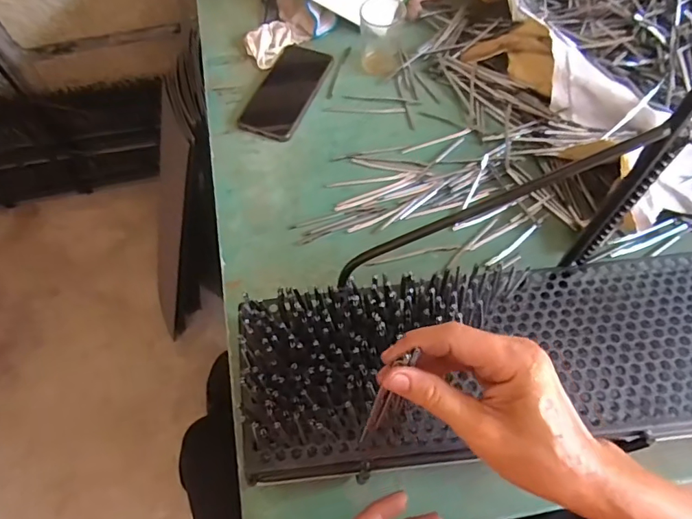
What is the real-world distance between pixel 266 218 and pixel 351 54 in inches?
11.91

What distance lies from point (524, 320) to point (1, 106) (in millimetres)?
1266

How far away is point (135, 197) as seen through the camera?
50.65 inches

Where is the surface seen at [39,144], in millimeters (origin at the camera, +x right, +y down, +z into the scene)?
(-791, -297, 1181)

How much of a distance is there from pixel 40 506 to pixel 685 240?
3.900 feet

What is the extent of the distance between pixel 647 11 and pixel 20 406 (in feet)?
4.428

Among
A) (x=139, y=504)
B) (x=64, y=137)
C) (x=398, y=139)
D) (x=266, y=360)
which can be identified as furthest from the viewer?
(x=64, y=137)

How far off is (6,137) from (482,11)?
113.3 cm

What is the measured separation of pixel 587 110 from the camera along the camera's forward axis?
59.8 centimetres

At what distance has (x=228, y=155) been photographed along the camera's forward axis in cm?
59.3

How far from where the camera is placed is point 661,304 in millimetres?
414

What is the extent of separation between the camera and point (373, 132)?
0.618 m

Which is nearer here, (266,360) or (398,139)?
(266,360)

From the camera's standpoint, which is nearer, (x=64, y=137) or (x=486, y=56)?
(x=486, y=56)

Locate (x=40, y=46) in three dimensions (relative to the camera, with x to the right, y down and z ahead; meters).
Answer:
(-0.711, -0.495, 1.063)

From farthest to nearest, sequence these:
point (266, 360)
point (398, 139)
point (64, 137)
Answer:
point (64, 137), point (398, 139), point (266, 360)

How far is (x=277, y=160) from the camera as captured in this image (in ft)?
1.946

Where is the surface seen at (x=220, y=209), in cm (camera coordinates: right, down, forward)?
(-15.0, -6.0, 56.0)

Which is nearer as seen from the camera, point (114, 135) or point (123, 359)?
point (123, 359)

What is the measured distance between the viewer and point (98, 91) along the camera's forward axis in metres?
1.143

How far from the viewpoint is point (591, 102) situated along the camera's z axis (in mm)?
592

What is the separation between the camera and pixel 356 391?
1.107ft

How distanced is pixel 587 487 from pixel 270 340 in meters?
0.217
